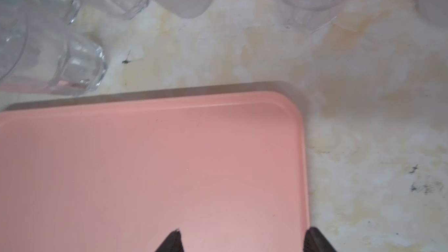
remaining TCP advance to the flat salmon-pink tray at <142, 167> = 12.9 centimeters
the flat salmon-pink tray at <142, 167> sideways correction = Left: 10.8 centimeters
